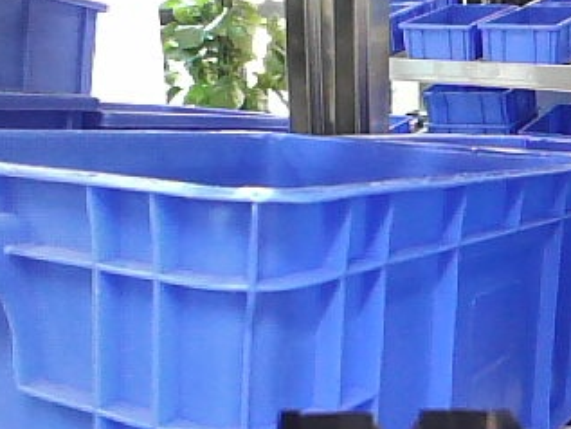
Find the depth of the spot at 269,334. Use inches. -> I'd estimate 11.2 inches.
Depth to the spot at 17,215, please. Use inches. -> It's 12.8 inches away.
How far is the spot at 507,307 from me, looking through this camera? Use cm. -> That's 44.5 centimeters.
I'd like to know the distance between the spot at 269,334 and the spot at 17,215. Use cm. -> I'd say 10.3 centimeters.
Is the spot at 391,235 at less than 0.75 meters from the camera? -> Yes
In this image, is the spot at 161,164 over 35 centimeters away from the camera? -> Yes
